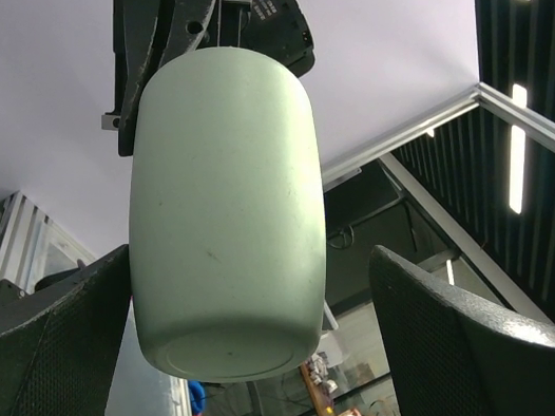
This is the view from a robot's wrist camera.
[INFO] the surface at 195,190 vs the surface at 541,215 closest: The surface at 195,190
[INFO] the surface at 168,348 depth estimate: 11 centimetres
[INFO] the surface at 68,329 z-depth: 9 centimetres
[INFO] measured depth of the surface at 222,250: 11 centimetres
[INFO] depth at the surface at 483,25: 258 centimetres
